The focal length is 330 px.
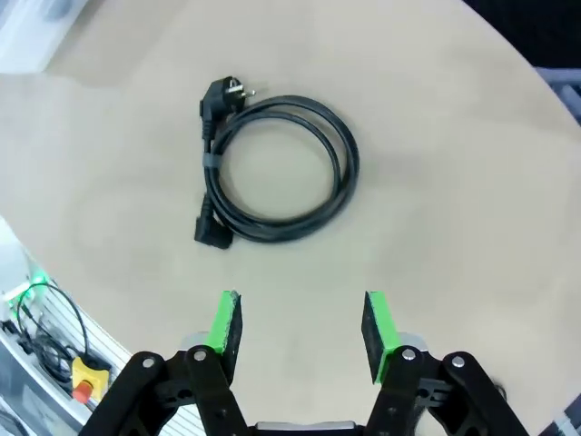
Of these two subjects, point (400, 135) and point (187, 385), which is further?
point (400, 135)

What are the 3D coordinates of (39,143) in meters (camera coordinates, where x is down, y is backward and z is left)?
(-0.113, -0.350, 0.352)

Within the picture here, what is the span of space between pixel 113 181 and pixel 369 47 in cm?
31.8

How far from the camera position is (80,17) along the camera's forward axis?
1.007 ft

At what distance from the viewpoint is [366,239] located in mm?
329

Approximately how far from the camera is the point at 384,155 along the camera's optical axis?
310 mm

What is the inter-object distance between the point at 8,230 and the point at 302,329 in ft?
2.339

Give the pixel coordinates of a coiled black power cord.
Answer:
(277, 173)

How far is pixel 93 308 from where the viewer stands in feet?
1.282

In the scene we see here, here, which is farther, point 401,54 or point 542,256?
point 542,256

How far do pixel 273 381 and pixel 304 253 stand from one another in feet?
0.568

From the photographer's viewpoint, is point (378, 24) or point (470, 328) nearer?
point (378, 24)

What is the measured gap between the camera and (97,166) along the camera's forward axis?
1.136 feet

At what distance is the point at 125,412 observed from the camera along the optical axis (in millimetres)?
79

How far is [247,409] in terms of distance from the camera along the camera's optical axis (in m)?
0.393

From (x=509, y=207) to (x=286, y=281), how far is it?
0.259 metres

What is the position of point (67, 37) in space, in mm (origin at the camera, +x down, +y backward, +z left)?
(-252, -314, 303)

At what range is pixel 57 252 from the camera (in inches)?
14.96
